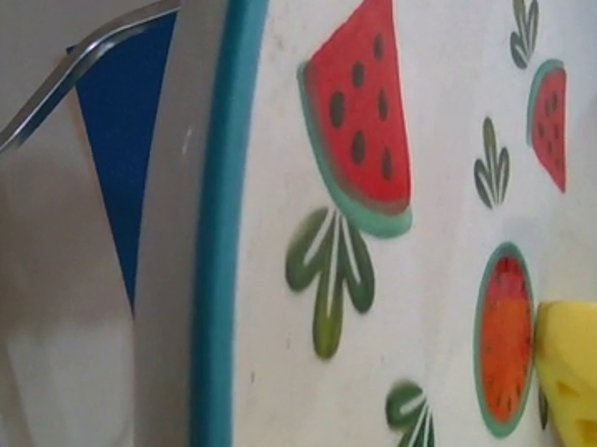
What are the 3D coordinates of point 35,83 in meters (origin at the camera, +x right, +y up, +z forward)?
(-0.260, 0.138, 0.633)

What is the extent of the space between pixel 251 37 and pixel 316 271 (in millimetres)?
28

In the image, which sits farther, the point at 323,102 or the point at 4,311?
the point at 4,311

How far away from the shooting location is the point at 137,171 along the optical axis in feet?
2.040

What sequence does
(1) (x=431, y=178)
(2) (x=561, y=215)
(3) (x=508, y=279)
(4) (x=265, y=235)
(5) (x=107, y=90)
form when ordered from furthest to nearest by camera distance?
(5) (x=107, y=90)
(2) (x=561, y=215)
(3) (x=508, y=279)
(1) (x=431, y=178)
(4) (x=265, y=235)

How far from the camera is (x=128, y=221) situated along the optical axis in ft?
2.053

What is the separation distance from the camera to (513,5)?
0.470ft

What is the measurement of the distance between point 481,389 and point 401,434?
0.115 ft

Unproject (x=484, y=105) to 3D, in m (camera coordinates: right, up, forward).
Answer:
(0.036, 0.023, 0.130)

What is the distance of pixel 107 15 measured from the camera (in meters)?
0.619

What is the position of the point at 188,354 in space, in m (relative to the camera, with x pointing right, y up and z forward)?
(-0.010, -0.012, 0.057)

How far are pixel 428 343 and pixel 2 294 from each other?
0.635 m

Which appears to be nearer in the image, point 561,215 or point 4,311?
point 561,215

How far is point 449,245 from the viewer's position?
11.3cm

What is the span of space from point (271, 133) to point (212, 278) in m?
0.020

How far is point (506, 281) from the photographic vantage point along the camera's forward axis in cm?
13.9

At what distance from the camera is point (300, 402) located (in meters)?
0.074

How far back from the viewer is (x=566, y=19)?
17.3 centimetres

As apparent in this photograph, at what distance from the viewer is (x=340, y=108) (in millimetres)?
83

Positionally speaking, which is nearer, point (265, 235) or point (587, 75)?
point (265, 235)

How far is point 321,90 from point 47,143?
2.008 feet

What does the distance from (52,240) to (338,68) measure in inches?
24.04

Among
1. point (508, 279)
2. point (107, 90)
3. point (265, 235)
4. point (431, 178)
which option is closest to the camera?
point (265, 235)
